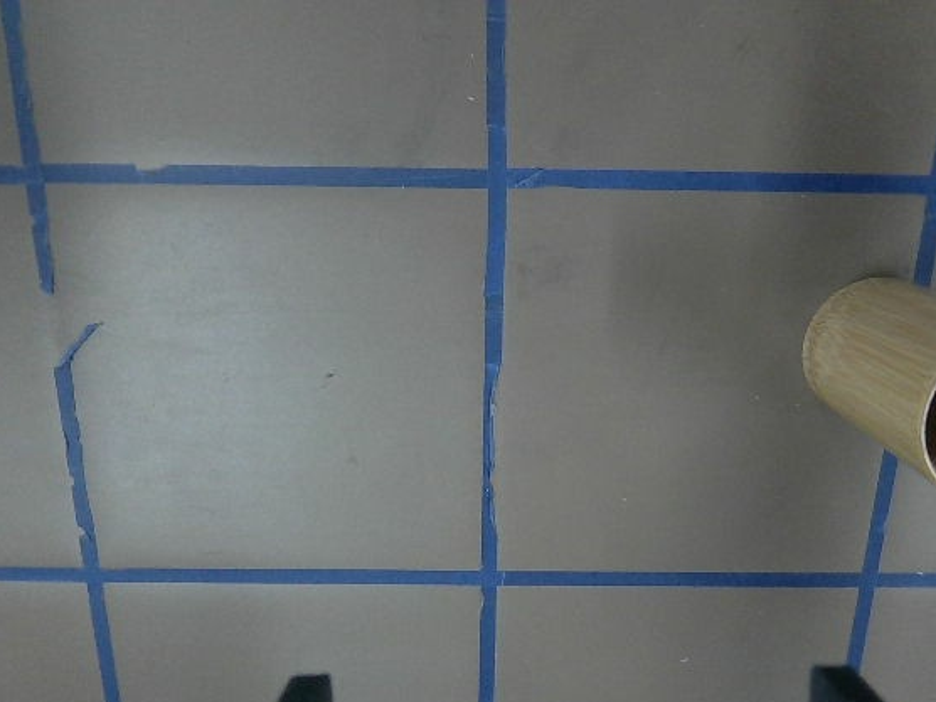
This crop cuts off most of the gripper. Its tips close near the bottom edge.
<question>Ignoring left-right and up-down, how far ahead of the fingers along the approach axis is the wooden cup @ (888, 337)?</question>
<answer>To be level with the wooden cup @ (888, 337), the gripper must still advance 207 mm.</answer>
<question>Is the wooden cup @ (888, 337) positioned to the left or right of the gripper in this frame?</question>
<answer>With the gripper as reference, the wooden cup @ (888, 337) sits to the right.</answer>
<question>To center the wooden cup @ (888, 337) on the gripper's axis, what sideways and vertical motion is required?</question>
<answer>The in-plane displacement from the gripper axis to the wooden cup @ (888, 337) amounts to 163 mm right and 70 mm up.</answer>
